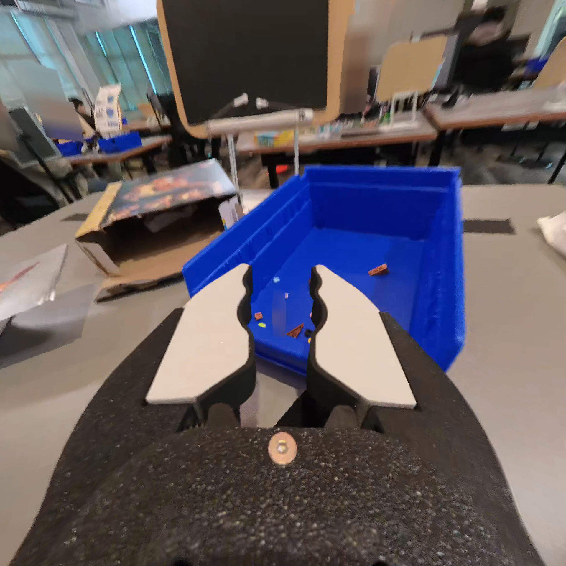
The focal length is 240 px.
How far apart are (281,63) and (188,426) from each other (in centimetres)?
52.6

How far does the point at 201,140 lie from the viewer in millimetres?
3587

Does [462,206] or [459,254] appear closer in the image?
[459,254]

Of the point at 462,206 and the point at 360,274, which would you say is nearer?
the point at 360,274

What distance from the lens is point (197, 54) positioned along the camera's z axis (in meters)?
0.429

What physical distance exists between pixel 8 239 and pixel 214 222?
1.807ft

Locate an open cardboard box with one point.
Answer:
(147, 220)

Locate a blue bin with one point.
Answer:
(441, 275)

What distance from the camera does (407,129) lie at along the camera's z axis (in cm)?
139.6

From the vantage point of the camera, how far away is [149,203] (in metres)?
0.420

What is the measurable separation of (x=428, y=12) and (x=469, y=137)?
4261 mm

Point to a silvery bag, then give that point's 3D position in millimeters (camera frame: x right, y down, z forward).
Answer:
(27, 281), at (-314, -2, 292)

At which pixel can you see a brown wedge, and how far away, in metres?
(295, 330), 0.265 metres

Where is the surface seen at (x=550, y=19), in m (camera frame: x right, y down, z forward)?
(3.928, -3.863, 3.486)

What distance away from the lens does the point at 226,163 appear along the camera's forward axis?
382.5cm

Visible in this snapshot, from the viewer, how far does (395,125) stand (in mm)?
1494

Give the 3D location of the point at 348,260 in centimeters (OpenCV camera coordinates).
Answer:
(9.8, -3.4, 35.2)

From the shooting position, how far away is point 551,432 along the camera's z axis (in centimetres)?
17.4

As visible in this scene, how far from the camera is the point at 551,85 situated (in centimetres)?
117.6

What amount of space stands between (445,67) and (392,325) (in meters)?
2.297

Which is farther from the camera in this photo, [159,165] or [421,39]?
[159,165]
